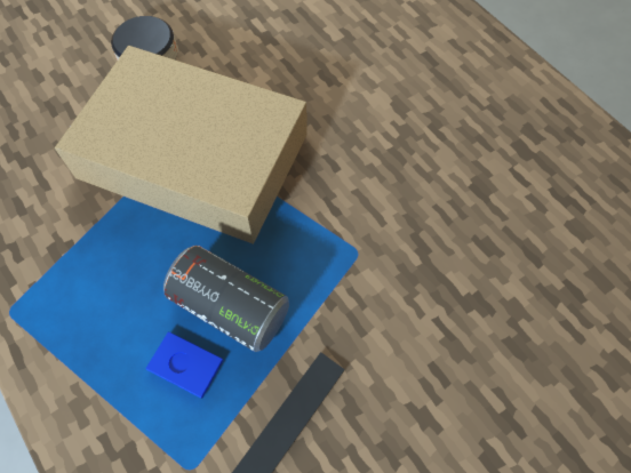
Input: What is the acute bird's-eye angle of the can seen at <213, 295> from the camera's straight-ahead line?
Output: About 60 deg.
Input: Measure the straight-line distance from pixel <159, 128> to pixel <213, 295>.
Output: About 218 millimetres.
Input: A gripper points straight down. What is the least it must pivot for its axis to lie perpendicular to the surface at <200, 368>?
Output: About 0 deg.
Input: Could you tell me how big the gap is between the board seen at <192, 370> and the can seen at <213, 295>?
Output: About 26 millimetres.
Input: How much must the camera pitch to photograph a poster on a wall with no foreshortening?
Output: About 65 deg.
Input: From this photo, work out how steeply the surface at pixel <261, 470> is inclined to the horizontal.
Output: About 0 deg.
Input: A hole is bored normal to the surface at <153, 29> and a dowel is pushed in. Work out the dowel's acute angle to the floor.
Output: About 90 deg.
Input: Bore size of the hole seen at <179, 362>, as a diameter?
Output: About 22 millimetres.
